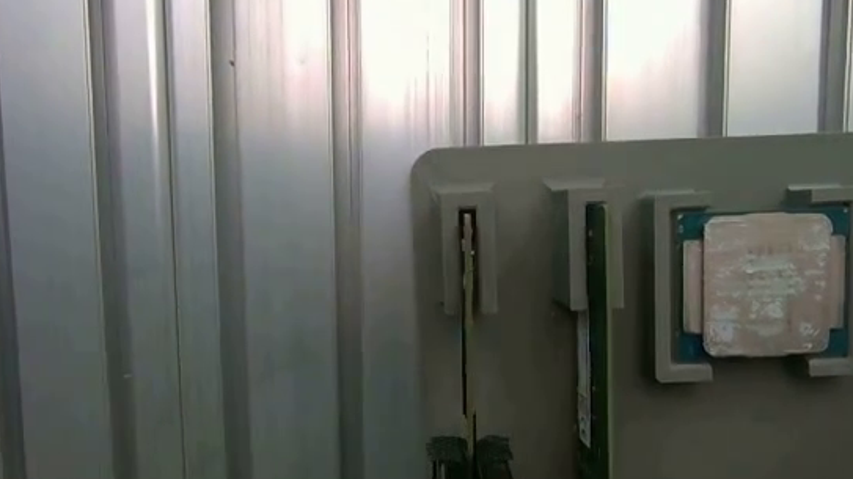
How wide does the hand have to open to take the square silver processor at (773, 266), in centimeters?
Close to 4.1 cm.

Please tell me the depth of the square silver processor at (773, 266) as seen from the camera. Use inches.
That's 7.0 in.

